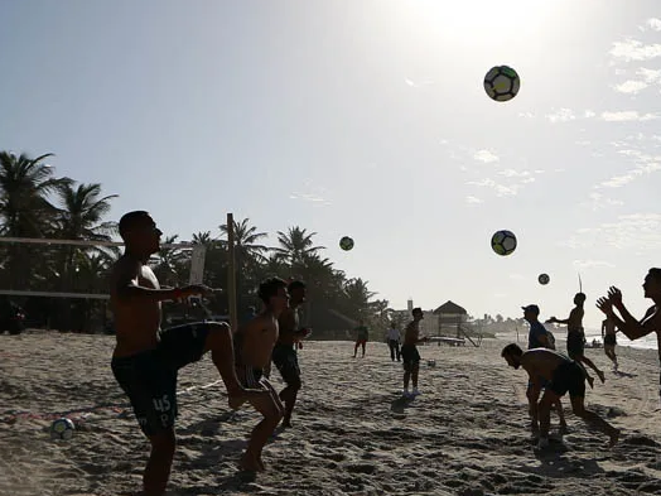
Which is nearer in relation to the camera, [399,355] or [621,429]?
[621,429]

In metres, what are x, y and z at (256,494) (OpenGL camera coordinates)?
(-0.39, -1.45, -5.19)

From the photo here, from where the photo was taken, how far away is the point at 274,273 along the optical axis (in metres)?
41.1

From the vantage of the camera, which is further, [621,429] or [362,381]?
[362,381]

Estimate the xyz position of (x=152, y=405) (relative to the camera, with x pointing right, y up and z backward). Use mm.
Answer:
(-856, -803, -4552)

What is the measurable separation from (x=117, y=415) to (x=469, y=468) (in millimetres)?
3597

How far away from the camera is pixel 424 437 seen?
25.6 feet

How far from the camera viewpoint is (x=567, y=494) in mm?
5358

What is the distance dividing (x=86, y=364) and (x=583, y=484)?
9.90 m

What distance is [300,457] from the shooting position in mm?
6503

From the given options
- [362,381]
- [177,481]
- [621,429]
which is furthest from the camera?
[362,381]

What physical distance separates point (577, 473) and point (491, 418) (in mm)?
3494

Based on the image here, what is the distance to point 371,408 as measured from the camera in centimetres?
1017

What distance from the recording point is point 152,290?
4753 mm

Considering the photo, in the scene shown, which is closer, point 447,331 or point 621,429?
point 621,429

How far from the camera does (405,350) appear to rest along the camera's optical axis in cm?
1263

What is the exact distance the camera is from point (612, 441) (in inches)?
292

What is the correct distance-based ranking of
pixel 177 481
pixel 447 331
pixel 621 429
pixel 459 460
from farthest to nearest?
pixel 447 331, pixel 621 429, pixel 459 460, pixel 177 481

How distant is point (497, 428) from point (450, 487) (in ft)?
11.2

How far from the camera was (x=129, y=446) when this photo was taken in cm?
670

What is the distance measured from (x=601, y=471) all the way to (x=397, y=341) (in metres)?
14.7

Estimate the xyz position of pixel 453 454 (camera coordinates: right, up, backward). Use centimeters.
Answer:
(102, -168, -683)

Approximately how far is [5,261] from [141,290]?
2714 cm
